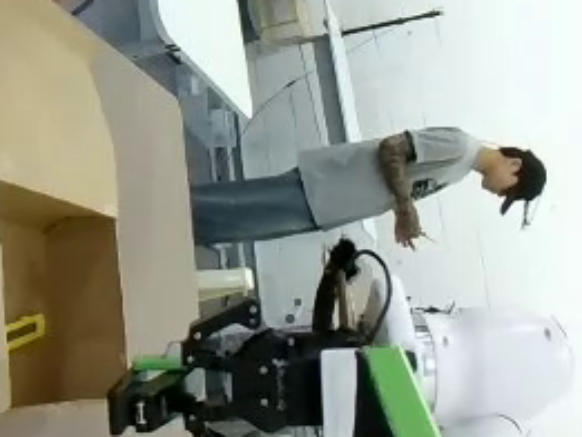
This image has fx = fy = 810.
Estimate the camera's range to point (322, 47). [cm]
388 cm.
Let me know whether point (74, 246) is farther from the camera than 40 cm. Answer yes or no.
Yes.
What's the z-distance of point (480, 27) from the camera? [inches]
170 in.
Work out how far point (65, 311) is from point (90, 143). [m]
0.18 m.
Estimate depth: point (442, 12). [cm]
438 cm.
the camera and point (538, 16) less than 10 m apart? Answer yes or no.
Yes.
